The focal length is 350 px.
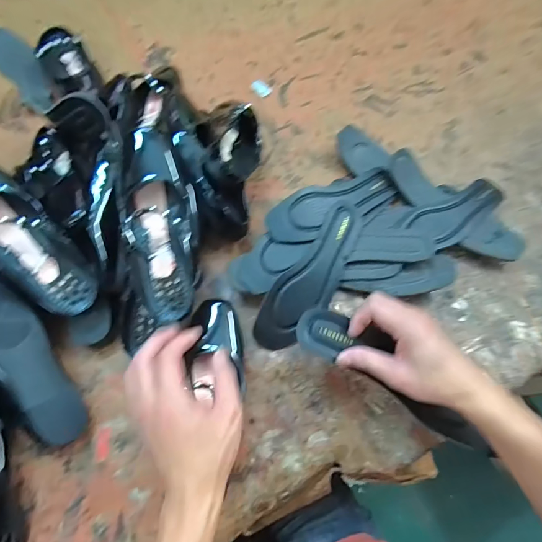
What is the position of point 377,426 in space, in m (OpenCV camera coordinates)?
(0.131, 0.192, 0.436)

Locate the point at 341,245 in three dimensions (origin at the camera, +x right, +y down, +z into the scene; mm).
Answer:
(99, -36, 498)

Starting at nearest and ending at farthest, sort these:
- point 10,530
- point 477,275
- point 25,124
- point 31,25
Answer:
point 10,530 → point 477,275 → point 25,124 → point 31,25

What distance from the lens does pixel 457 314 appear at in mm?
508

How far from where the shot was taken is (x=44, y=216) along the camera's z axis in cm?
42.3

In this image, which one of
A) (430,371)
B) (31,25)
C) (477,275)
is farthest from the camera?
(31,25)

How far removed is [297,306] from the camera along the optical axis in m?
0.47

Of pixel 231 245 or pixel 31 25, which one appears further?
pixel 31 25

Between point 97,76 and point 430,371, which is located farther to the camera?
point 97,76

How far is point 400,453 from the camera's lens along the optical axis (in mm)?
422

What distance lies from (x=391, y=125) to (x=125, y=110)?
0.47m

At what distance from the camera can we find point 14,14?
745 mm

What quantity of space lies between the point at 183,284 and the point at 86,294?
12.8 cm

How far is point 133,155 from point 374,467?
1.597 feet

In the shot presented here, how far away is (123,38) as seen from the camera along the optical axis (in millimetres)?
734

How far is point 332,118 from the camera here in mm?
650

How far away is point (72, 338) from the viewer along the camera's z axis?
46.5cm

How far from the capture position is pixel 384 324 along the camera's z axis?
35.3cm

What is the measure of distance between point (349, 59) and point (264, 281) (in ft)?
1.75

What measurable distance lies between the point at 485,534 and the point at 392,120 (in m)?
1.16

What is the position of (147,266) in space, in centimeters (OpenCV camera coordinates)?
(-15.4, -0.6, 43.9)

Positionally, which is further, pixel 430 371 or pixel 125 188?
pixel 125 188

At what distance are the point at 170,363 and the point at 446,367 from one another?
0.25 metres
